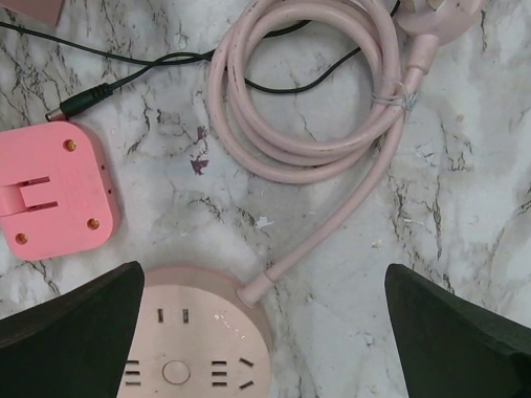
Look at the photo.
**Question:** I want to know the distance between the gripper fingertips and the pink square adapter at x=51, y=193. Use cm. Tell me briefly.
**Answer:** It measures 12.3 centimetres.

